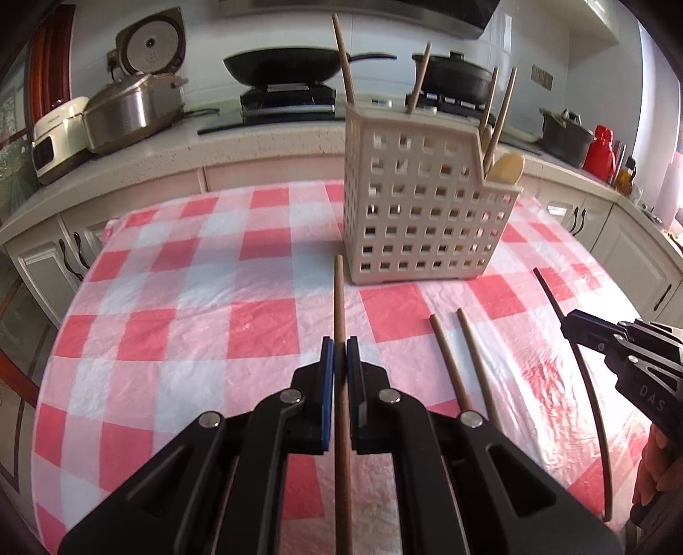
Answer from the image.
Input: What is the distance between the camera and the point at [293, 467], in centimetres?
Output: 12.5
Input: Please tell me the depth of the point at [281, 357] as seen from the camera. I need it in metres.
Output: 0.181
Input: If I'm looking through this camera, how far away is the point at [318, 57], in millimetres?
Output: 399
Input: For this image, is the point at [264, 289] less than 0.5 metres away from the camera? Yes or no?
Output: Yes.
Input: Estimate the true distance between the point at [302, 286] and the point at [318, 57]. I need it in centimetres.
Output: 49.7
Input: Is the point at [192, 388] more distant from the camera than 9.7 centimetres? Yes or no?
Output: Yes.
